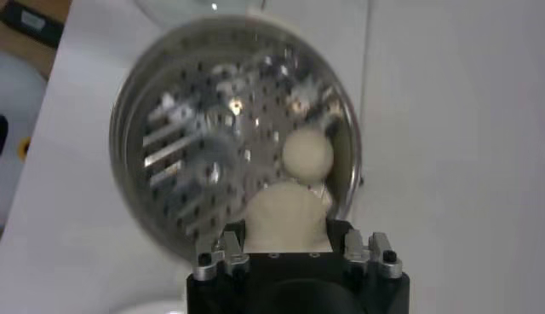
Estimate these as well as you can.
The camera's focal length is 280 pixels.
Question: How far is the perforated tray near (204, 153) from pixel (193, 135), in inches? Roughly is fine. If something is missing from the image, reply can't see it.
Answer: 1

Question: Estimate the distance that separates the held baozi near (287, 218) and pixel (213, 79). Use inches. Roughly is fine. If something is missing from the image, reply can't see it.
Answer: 9

